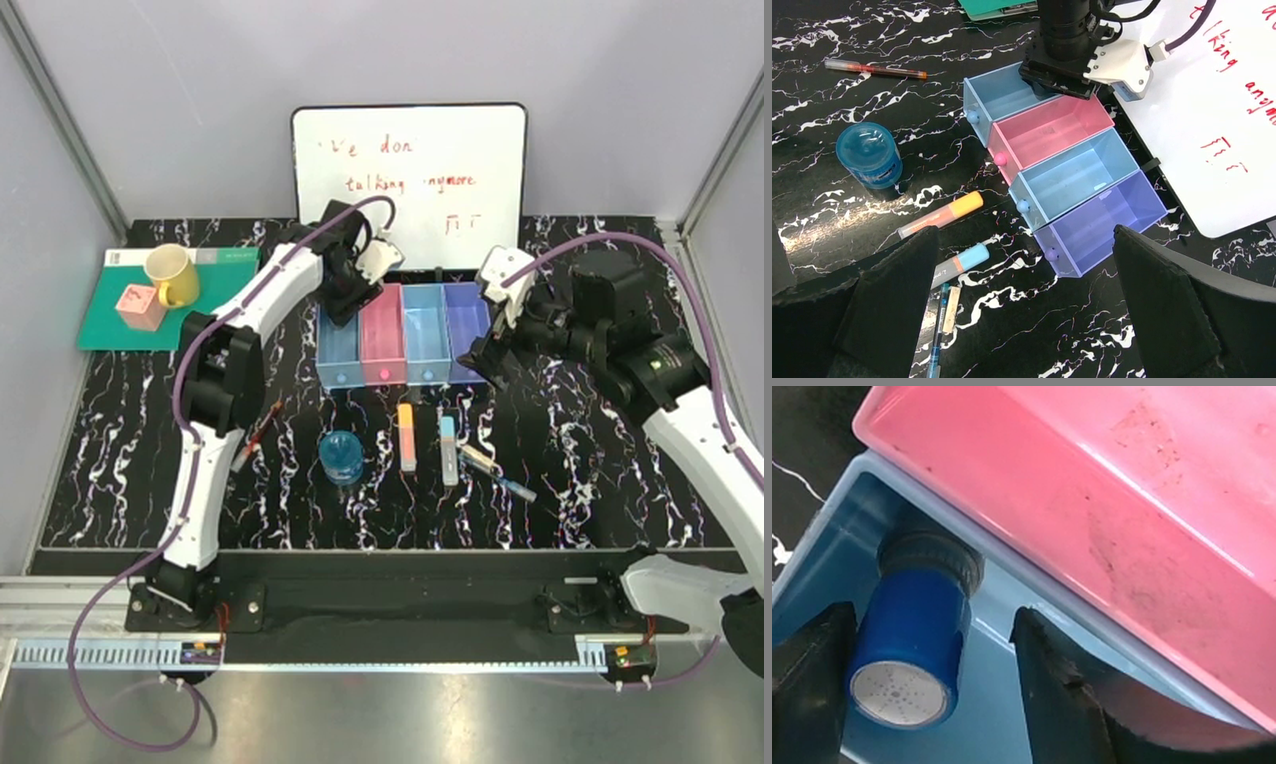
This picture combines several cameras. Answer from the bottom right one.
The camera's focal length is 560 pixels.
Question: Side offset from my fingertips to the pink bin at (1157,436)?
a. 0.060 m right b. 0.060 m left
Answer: a

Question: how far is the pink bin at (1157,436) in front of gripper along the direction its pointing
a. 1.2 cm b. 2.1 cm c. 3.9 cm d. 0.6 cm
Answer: c

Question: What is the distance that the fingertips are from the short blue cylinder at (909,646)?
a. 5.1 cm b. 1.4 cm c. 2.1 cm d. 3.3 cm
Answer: d

